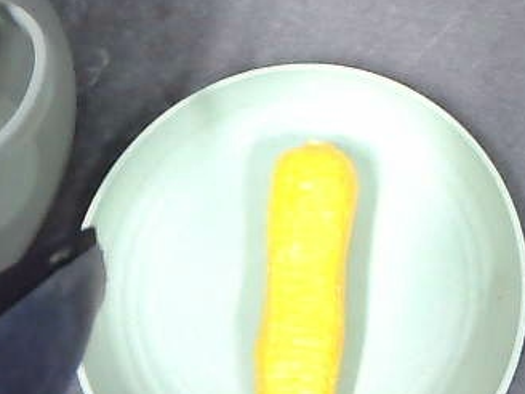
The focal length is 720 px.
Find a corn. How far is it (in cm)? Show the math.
Pixel: (304, 287)
Edge pixels: (264, 302), (345, 310)
Span in pixels = √((345 − 264)² + (310 − 302)²) = 81 px
Physical span ≈ 3.4 cm
Depth = focal length × physical span / span in pixels = 720 × 3.4 / 81 = 30.2 cm
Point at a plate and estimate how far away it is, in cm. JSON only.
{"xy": [447, 205], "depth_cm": 34.0}
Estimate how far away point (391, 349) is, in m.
0.32
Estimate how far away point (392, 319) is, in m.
0.33
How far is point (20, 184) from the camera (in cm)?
29.8
